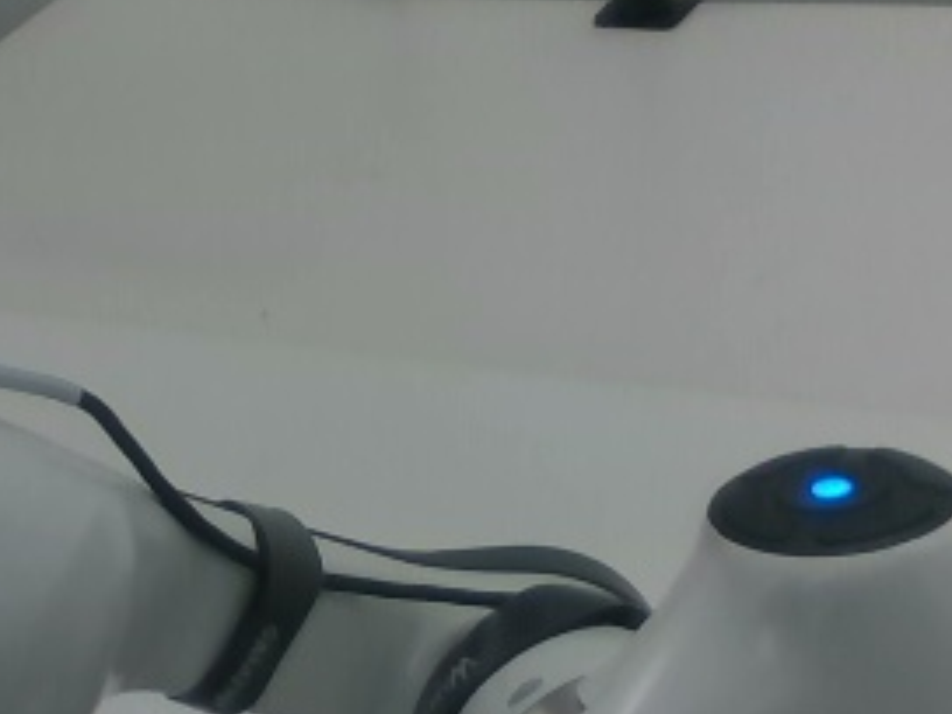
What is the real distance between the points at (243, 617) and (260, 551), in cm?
2.1
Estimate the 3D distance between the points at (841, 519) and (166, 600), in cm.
19.0
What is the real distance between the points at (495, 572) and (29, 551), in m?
0.223
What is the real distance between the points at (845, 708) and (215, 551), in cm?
18.3
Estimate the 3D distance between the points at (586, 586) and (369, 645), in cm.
7.3
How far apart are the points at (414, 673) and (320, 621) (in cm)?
3.8
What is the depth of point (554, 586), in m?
0.673
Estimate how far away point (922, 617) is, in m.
0.570
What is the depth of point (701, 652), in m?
0.583
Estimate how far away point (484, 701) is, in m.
0.634
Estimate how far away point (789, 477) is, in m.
0.606
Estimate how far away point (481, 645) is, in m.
0.655
